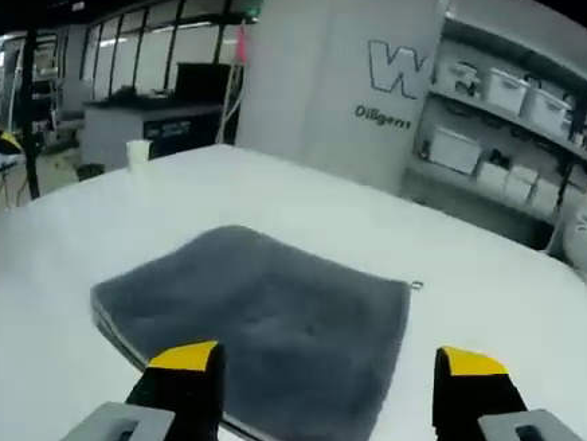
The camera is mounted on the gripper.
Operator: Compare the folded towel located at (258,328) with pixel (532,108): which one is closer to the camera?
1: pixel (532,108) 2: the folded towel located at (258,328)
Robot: 2
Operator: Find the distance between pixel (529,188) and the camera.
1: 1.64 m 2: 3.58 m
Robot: 1
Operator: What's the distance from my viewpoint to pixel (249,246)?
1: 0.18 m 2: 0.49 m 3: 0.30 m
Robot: 2
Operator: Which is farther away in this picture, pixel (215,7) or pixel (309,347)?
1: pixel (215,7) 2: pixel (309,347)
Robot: 1
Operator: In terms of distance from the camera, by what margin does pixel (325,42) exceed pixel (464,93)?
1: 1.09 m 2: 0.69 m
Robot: 2
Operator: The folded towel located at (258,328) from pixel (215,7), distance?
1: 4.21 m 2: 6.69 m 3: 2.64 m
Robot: 1
